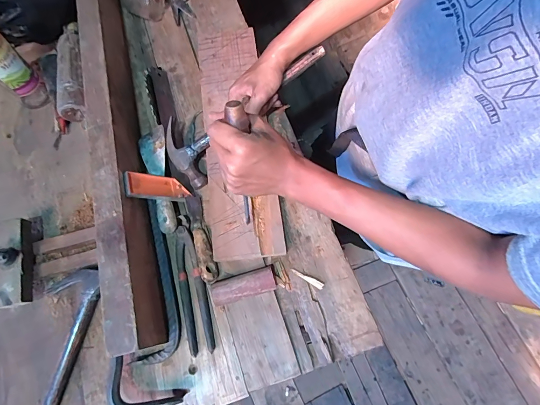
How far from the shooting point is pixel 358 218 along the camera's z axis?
393mm

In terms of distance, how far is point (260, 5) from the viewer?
1758mm

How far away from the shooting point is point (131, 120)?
0.59 meters

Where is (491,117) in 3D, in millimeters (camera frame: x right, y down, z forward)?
(169, -65, 249)

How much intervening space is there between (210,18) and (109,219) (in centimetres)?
52.6

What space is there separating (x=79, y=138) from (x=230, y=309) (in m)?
0.46

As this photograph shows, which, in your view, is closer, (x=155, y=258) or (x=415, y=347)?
(x=155, y=258)

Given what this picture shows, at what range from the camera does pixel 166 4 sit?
72.2cm

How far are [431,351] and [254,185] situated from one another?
4.018 ft

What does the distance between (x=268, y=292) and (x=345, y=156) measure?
255 mm

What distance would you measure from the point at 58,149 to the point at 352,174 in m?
0.57

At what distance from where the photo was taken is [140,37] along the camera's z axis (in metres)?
0.70

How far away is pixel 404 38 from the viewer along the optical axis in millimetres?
310

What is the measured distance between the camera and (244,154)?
360mm

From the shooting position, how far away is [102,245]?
0.44 m

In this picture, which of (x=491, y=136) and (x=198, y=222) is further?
(x=198, y=222)

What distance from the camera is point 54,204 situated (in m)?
0.57

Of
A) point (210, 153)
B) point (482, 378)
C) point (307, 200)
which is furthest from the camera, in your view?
point (482, 378)

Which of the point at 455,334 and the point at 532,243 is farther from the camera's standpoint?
the point at 455,334

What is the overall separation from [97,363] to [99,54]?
52.4 centimetres

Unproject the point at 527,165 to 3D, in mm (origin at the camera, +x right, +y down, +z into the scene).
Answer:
(182, -26, 233)

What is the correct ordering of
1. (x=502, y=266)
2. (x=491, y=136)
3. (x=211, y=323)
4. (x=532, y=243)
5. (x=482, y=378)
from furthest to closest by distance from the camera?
(x=482, y=378)
(x=211, y=323)
(x=502, y=266)
(x=532, y=243)
(x=491, y=136)

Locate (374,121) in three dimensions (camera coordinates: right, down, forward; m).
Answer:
(0.121, -0.094, 0.374)
